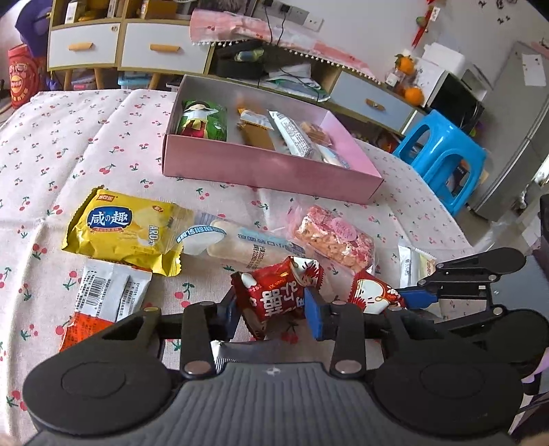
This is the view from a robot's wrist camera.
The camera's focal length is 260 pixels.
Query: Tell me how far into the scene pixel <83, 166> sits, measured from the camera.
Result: 19.7 cm
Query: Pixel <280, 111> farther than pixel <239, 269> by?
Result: 20.3 cm
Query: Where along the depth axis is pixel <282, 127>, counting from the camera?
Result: 33.6 cm
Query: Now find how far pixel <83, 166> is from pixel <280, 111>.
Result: 30.9 cm
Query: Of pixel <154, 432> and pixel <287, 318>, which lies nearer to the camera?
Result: Pixel <154, 432>
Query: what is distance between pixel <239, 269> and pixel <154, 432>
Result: 15.2 cm
